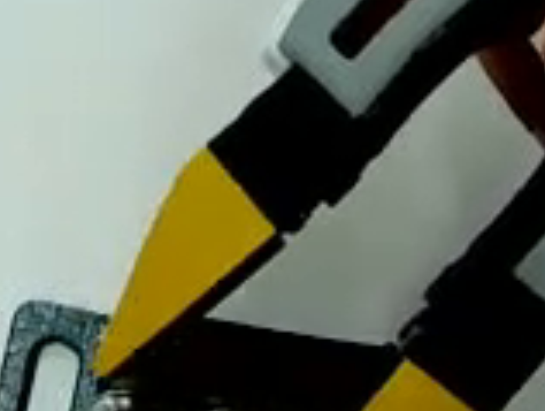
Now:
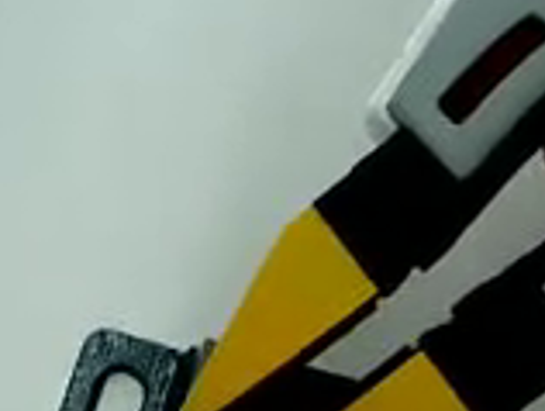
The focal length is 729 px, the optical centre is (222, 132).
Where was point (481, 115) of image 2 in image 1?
[374, 49]
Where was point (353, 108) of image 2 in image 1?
[251, 49]
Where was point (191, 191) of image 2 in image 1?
[105, 154]
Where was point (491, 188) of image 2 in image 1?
[391, 125]
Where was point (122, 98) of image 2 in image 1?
[29, 66]
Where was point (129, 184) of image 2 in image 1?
[43, 153]
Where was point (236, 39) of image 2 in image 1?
out of view
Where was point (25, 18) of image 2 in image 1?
out of view
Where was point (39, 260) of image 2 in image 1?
out of view
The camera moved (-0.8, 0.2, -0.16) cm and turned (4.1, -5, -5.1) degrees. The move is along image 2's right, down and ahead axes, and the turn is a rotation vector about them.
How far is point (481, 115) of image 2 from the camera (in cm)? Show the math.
Match in image 1: (374, 49)
Lens distortion: too large to triangulate
Depth by eye ~ 12.7 cm
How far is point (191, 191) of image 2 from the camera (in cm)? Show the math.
Match in image 1: (105, 154)
Lens distortion: small
With the camera's turn undone = (105, 154) rotated by (-4.1, 5, 5.1) degrees = (165, 198)
Disparity in x = 165 - 191 = -26 px
Pixels from centre = 165 - 222 = -57 px
Depth = (focal length * move right - pixels from centre * move ahead) / disparity = (729 * (-0.8) - (-57) * (-0.16)) / (-26) = (-583.2 - 9.12) / (-26) = -592.32 / (-26) = 22.8 cm
